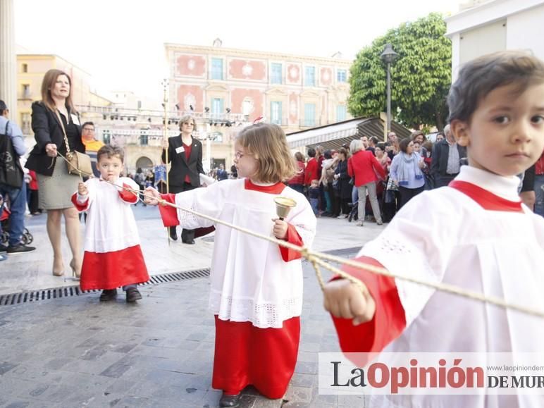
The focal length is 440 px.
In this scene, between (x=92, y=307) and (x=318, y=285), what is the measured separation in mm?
2214

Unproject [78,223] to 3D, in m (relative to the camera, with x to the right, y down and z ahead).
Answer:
(-2.07, 0.20, 4.79)

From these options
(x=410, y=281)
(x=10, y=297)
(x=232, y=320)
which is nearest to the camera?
(x=410, y=281)

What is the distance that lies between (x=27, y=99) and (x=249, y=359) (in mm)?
49727

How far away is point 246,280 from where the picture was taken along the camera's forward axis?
8.04ft

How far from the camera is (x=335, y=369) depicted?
2590 mm

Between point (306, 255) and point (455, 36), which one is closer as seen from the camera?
point (306, 255)

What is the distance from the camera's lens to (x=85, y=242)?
164 inches

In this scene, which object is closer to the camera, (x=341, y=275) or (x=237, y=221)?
(x=341, y=275)

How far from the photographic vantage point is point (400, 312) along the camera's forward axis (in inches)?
44.8

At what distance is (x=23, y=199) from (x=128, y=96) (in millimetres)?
58043

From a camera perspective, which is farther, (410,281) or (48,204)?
(48,204)

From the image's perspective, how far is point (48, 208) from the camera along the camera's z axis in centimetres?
470

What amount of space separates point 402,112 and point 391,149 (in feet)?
55.5

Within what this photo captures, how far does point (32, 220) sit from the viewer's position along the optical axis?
11.5 m

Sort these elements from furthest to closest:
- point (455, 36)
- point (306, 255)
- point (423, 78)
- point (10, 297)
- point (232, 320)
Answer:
point (423, 78) > point (455, 36) > point (10, 297) > point (232, 320) > point (306, 255)

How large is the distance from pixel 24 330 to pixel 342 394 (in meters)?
2.56

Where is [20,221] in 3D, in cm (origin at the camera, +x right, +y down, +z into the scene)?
(-380, 27, 679)

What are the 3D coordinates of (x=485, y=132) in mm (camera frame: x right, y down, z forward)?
(624, -208, 1278)

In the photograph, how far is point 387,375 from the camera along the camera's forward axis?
4.77ft

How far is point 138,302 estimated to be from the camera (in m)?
4.22

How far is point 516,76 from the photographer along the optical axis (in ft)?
4.05

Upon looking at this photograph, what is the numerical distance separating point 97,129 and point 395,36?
2336 centimetres
